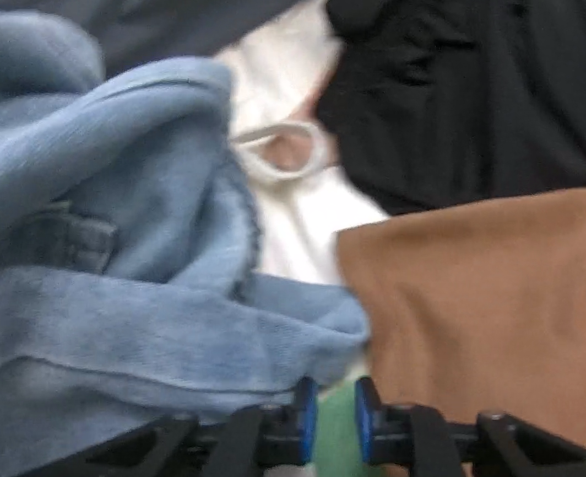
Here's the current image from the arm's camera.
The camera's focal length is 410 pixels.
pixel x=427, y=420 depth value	8.5 centimetres
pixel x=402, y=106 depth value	19.4 centimetres
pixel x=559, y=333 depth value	15.3 centimetres
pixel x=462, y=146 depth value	18.6 centimetres
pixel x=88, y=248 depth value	11.7 centimetres
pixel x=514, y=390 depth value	14.1 centimetres
